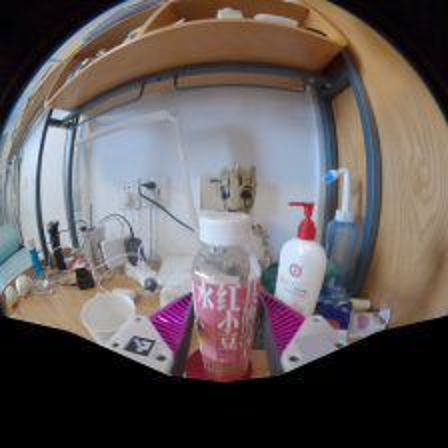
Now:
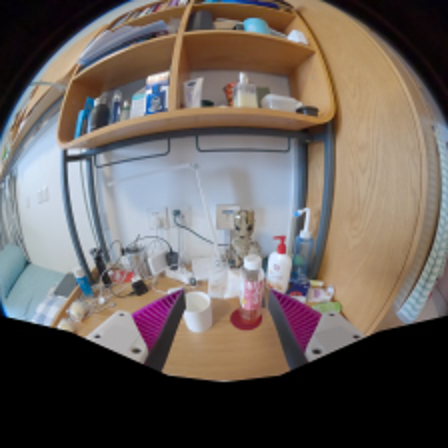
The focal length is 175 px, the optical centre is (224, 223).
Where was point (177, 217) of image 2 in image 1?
[149, 190]
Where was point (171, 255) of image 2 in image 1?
[131, 241]
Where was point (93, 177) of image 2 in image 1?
[73, 147]
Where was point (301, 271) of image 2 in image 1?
[335, 282]
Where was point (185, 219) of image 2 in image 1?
[161, 195]
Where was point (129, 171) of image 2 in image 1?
[107, 137]
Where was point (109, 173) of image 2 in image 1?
[89, 142]
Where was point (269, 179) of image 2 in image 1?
[283, 143]
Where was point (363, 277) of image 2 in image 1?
out of view
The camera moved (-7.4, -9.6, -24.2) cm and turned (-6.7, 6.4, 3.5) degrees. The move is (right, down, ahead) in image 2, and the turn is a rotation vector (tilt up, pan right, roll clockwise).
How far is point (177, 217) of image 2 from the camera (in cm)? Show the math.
Same point in image 1: (149, 190)
Lens distortion: too large to triangulate
Depth by eye ≈ 64.9 cm
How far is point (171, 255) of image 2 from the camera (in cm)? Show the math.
Same point in image 1: (131, 241)
Lens distortion: too large to triangulate
Depth by eye ≈ 59.6 cm
